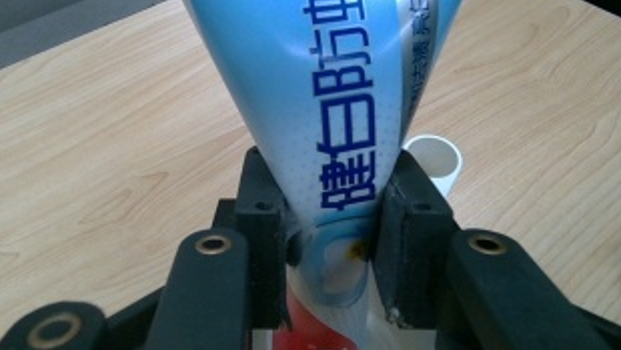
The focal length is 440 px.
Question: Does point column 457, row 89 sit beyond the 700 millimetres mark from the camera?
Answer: No

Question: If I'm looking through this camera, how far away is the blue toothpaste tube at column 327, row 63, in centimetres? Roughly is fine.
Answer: 7 centimetres

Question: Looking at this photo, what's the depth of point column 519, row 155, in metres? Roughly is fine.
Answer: 0.29 metres

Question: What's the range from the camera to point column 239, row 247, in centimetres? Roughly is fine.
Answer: 7 centimetres

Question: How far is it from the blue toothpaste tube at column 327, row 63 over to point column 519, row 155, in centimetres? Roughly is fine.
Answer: 26 centimetres

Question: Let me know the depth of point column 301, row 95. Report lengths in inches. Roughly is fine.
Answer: 3 inches

